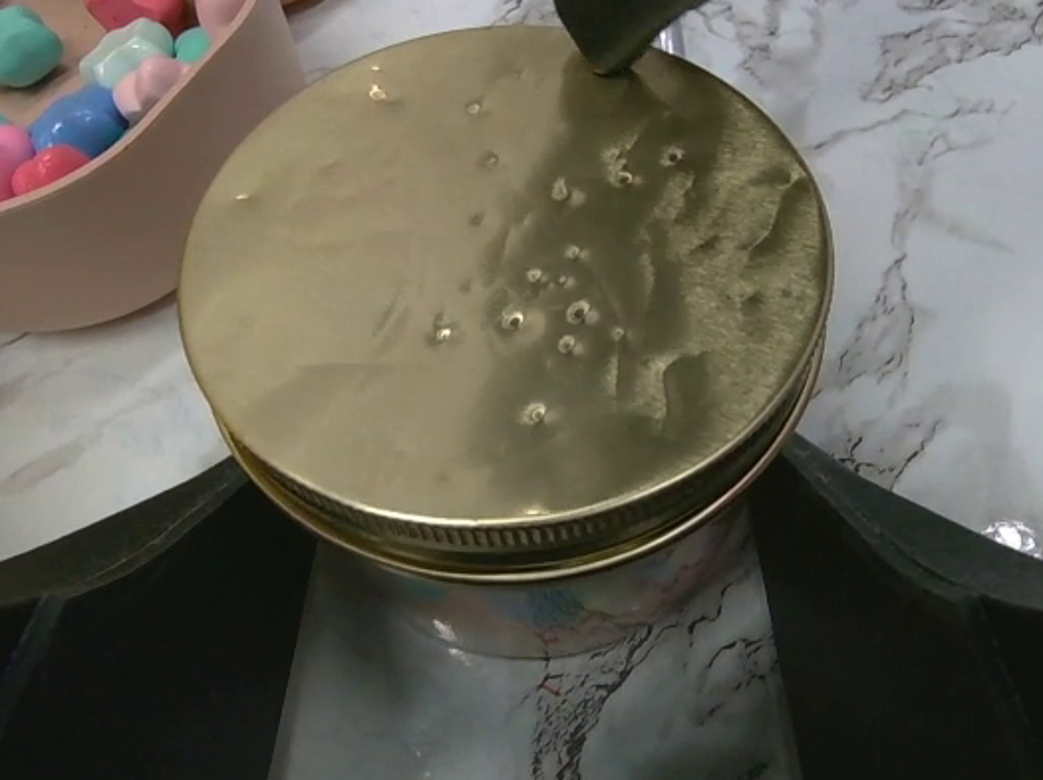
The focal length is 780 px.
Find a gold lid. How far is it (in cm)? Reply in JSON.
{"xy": [503, 286], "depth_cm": 9.3}
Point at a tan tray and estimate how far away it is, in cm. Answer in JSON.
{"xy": [84, 251], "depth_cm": 14.4}
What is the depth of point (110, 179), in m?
0.138
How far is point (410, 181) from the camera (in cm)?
10.2
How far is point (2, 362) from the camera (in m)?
0.165
